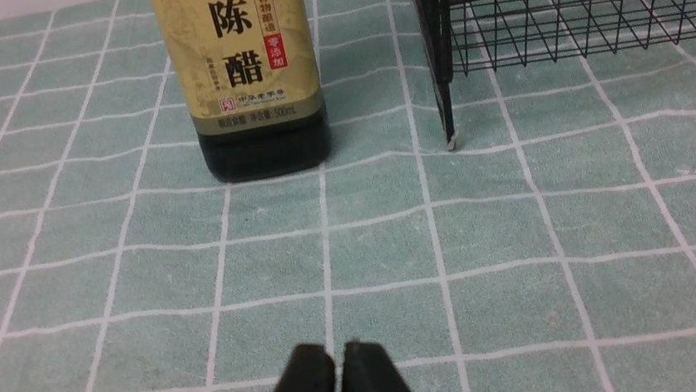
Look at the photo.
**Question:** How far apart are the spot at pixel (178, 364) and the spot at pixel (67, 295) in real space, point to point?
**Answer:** 8.1 cm.

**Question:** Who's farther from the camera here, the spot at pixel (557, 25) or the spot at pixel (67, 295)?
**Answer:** The spot at pixel (557, 25).

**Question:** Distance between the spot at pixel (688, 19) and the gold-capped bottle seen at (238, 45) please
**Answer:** 27.8 cm.

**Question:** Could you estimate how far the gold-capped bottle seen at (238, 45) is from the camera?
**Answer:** 35.3 cm.

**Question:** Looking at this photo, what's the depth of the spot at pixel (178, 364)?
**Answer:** 32.8 cm.

